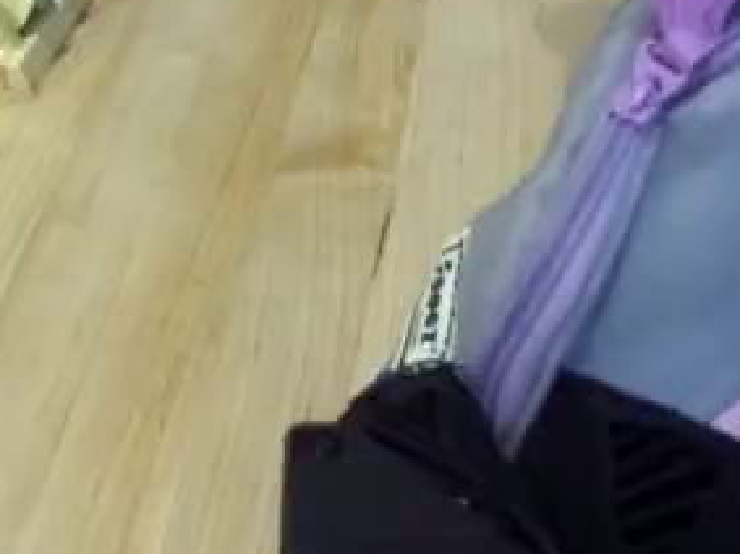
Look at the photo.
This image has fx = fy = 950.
Operator: Work out whether the spot at pixel 283,48 or the spot at pixel 184,327 is the more distant one.
Robot: spot at pixel 283,48
Operator: Compared with the spot at pixel 252,74, is the spot at pixel 526,414 closer to the camera? True or false?
Robot: true
Operator: From where this photo was taken, how far away is the spot at pixel 6,58? [cm]
Robot: 40.8
Operator: What's the depth of the spot at pixel 403,254 in this frame? [cm]
Robot: 32.8
